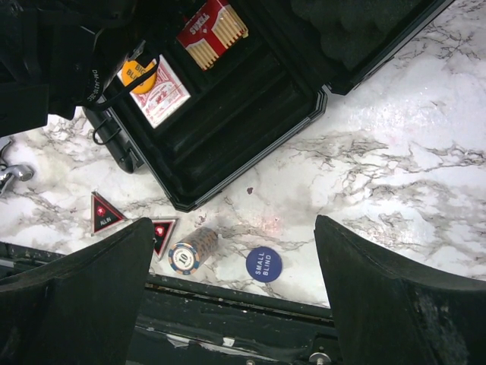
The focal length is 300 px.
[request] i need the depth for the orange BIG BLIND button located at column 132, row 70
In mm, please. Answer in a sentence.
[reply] Along the camera's viewing axis, the orange BIG BLIND button located at column 132, row 70 is 378 millimeters out.
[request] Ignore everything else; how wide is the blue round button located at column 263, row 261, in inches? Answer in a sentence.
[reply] The blue round button located at column 263, row 261 is roughly 1.9 inches across.
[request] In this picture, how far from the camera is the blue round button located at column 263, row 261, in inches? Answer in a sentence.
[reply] Looking through the camera, the blue round button located at column 263, row 261 is about 15.4 inches away.
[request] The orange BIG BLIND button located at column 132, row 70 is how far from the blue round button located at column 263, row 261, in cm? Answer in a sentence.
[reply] The orange BIG BLIND button located at column 132, row 70 lies at a distance from the blue round button located at column 263, row 261 of about 29.9 centimeters.
